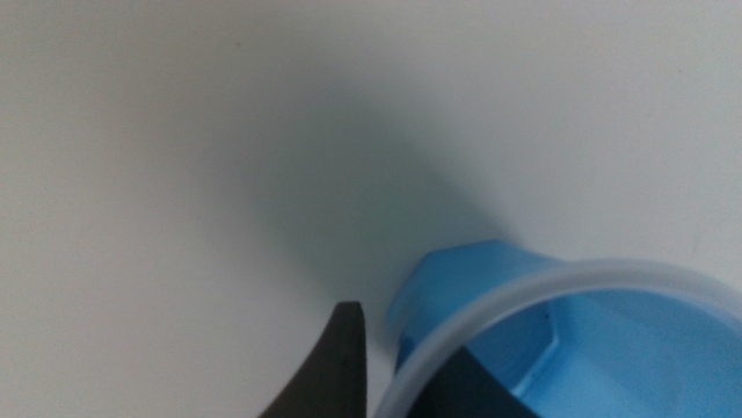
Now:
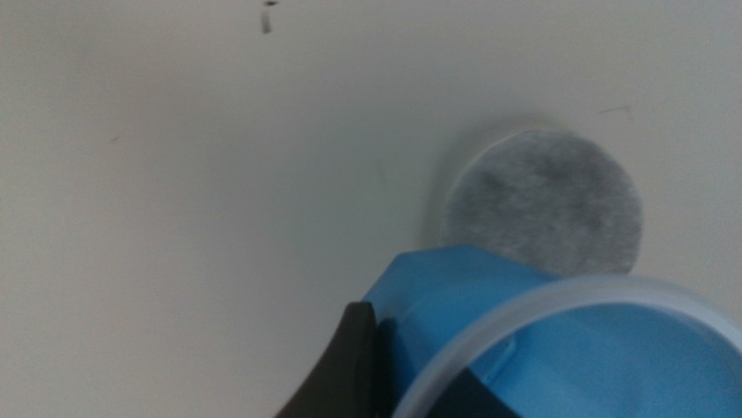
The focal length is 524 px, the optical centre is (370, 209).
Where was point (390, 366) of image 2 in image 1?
on the gripper
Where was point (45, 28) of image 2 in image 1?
out of view
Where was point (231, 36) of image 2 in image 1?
out of view
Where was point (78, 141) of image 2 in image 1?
out of view
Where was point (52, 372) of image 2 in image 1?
[616, 119]
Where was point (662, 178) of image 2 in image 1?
out of view
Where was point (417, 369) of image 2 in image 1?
on the gripper
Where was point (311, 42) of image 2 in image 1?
out of view
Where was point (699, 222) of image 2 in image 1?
out of view
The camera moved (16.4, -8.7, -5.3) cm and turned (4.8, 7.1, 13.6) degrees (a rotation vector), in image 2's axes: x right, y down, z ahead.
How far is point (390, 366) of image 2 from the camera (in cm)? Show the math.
In image 1: it moves with the camera, so can't triangulate
Estimated depth ≈ 10.1 cm
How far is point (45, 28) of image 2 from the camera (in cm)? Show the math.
In image 1: out of view, so can't triangulate
Estimated depth ≈ 20.3 cm
